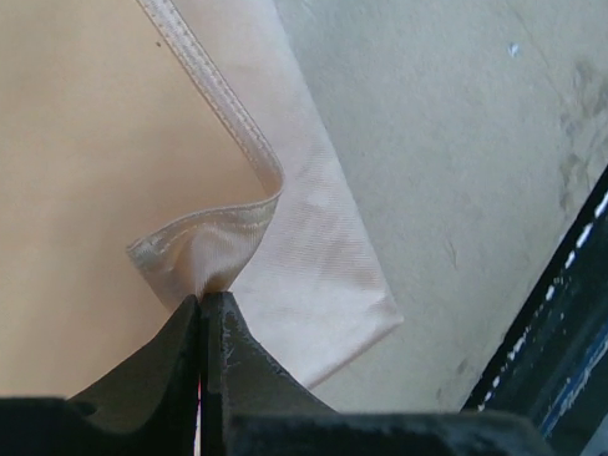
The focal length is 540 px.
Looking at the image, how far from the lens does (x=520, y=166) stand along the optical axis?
26.7cm

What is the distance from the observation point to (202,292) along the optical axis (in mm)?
148

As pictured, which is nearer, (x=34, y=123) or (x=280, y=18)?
(x=34, y=123)

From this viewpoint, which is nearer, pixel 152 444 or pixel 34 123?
pixel 152 444

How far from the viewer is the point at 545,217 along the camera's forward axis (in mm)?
288

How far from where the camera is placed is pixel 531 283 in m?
0.303

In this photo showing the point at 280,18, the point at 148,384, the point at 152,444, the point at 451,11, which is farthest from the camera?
the point at 451,11

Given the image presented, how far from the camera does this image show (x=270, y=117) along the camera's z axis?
0.194m

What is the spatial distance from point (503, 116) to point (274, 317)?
13.7 centimetres

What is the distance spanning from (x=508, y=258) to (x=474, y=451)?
269 mm

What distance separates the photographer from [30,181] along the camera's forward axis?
163mm

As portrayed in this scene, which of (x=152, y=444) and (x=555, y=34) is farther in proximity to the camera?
(x=555, y=34)

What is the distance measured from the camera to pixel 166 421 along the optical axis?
0.238 feet

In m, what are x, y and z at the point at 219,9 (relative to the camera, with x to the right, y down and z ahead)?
(-0.028, -0.072, 0.172)

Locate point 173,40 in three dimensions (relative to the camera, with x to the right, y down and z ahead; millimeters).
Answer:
(-41, -59, 165)

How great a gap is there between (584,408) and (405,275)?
0.608 feet

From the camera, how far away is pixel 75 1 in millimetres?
151

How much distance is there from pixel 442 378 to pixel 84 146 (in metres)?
0.222

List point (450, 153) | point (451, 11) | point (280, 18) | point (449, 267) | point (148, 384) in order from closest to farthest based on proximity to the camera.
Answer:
point (148, 384)
point (280, 18)
point (451, 11)
point (450, 153)
point (449, 267)

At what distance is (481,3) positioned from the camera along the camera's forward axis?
224 millimetres

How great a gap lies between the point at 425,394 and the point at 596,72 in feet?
0.590

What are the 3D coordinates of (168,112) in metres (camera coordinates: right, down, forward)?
(-0.046, -0.039, 0.174)
